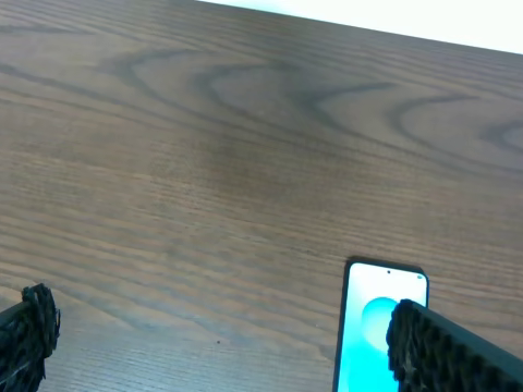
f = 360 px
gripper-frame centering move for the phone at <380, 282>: 0.144 m to the right; 0.140 m down.
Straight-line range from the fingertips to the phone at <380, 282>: 0.272 m.
